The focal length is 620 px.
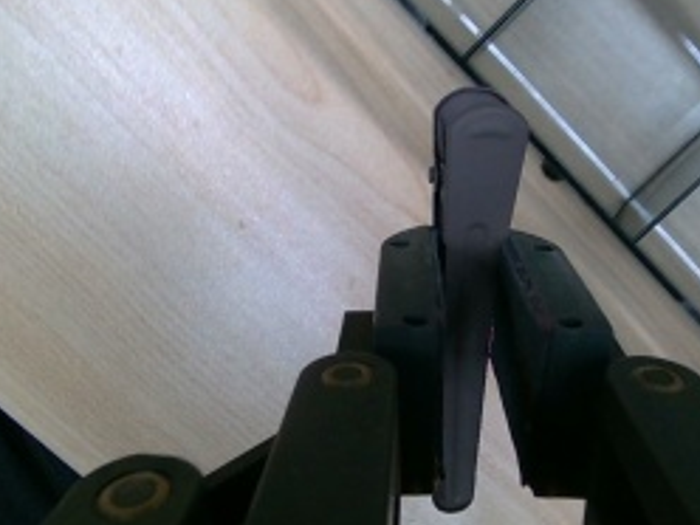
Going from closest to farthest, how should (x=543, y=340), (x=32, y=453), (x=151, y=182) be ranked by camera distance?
(x=543, y=340)
(x=151, y=182)
(x=32, y=453)

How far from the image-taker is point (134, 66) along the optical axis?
17.1cm

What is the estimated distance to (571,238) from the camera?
0.550ft

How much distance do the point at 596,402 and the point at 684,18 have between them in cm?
12.8

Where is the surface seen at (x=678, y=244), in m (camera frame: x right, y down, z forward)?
(0.093, -0.005, 0.164)

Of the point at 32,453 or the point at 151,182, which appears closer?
the point at 151,182

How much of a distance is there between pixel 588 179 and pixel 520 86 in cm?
3.2

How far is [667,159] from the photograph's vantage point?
0.523ft

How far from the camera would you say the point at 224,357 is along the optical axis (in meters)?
0.186

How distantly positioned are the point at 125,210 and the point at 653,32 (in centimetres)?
15.2

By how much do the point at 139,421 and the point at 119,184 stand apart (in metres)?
0.071

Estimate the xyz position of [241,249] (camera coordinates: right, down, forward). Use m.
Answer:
(-0.030, -0.004, 0.178)

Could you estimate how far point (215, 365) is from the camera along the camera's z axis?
0.612ft

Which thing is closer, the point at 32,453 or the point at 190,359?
the point at 190,359

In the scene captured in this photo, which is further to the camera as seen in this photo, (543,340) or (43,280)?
(43,280)

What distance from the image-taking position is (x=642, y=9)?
0.500 ft

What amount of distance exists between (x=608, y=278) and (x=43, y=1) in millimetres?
170

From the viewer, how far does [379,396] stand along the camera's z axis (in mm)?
68

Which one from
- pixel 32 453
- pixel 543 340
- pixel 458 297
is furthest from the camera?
pixel 32 453

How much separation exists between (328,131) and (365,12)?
1.27 inches

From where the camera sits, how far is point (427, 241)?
97 mm

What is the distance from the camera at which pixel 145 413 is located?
0.192 meters

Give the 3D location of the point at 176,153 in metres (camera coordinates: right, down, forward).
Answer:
(-0.047, -0.030, 0.174)
